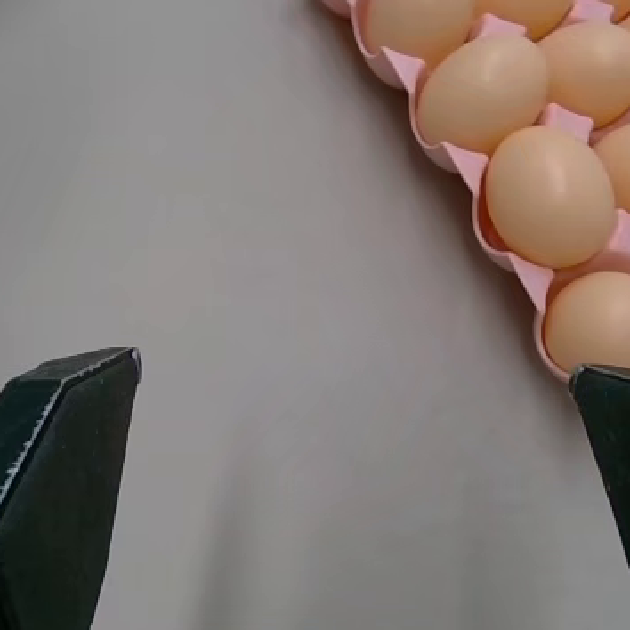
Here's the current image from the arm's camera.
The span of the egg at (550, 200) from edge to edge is 39 mm.
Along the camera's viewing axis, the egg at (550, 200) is 223 mm out.
